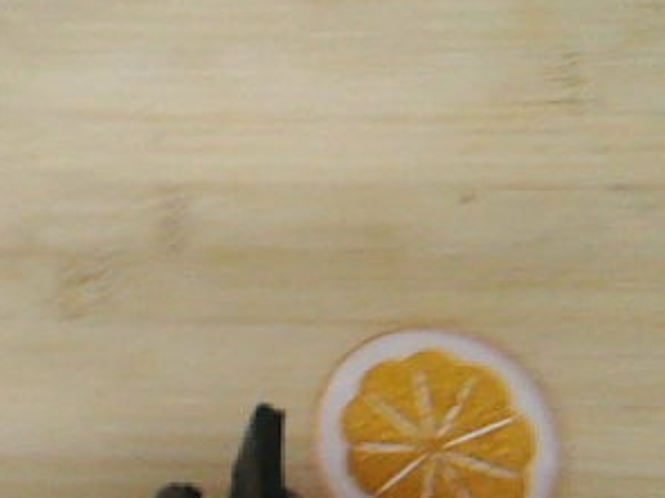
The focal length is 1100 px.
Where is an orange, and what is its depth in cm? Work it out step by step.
Position in the image: (434, 427)
Edges: (320, 446), (553, 446)
Size in pixels = 553 - 320 = 233 px
Actual size ≈ 5.7 cm
Distance = focal length * actual size / size in pixels = 1100 * 5.7 / 233 = 26.9 cm
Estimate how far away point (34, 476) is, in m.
0.279
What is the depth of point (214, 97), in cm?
29.5
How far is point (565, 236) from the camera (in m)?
0.282
